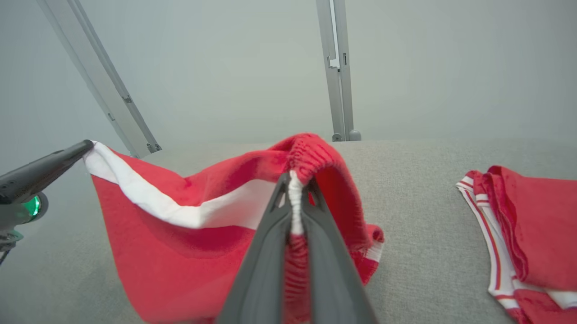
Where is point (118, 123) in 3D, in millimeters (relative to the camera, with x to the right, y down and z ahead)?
(-832, -186, 1065)

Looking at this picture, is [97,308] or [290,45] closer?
[97,308]

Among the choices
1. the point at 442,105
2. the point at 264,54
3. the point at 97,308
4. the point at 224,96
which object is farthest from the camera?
the point at 224,96

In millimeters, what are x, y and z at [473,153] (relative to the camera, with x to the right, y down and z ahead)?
(309, -14, 365)

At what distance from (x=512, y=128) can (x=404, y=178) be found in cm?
56.4

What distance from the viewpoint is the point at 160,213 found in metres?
0.177

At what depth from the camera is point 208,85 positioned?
35.25 inches

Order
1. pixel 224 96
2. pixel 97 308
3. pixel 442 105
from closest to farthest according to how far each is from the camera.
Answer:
pixel 97 308 → pixel 442 105 → pixel 224 96

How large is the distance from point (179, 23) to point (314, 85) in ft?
1.794

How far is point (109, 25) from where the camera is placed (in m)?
0.899

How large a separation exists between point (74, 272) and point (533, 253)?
58.9 cm

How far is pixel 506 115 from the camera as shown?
2.005 ft

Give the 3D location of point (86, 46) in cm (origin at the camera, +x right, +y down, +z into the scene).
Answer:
(-90.1, -51.5, 94.5)

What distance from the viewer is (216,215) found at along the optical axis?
0.508 ft

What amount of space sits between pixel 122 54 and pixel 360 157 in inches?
44.49

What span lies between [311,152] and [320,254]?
0.145 ft

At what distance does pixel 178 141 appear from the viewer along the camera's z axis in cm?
114.3

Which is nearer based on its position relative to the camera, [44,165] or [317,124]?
[44,165]

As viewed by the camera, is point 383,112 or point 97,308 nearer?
point 97,308

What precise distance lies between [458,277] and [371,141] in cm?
31.1

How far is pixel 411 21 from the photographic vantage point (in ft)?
1.892

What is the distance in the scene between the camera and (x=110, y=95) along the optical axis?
3.414 feet

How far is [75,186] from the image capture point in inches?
34.83
